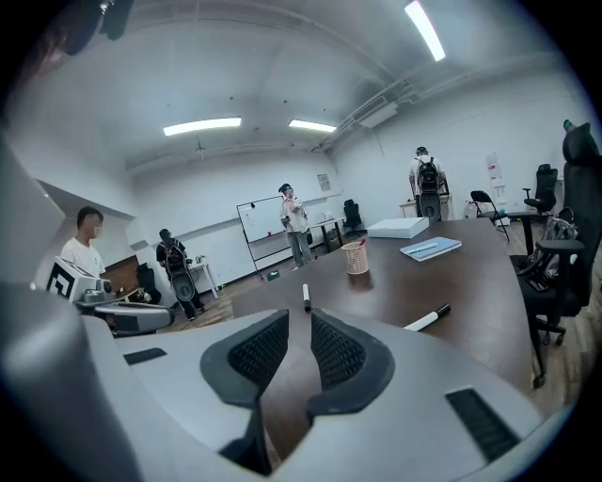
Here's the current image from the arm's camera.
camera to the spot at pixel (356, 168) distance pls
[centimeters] Around 418 cm.
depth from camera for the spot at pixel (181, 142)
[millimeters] Maybe 2222 mm.
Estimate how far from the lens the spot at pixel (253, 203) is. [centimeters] The camera is 334 cm from the spot at pixel (253, 203).
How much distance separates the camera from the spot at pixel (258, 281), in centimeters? Close to 300 cm.
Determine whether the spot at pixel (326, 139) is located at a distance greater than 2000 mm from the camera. yes
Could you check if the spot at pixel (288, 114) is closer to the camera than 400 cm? yes
